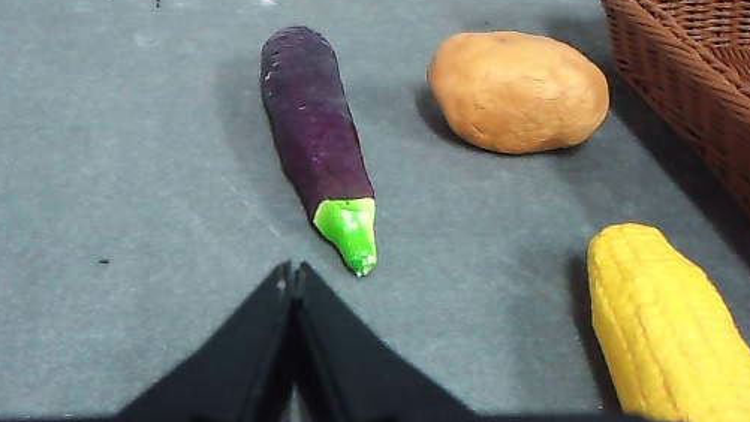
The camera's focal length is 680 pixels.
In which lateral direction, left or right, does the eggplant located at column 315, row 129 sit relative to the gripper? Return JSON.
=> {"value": "right"}
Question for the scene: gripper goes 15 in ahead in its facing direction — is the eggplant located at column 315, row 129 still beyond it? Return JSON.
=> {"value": false}
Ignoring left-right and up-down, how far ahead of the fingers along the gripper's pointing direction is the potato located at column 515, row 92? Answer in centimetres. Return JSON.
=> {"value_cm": 20.6}
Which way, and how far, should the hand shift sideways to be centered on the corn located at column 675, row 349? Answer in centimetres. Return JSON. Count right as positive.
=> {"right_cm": 12.1}
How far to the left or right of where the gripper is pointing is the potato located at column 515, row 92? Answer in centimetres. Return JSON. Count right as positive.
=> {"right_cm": 10.9}
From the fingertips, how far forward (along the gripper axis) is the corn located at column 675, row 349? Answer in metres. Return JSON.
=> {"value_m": 0.066}
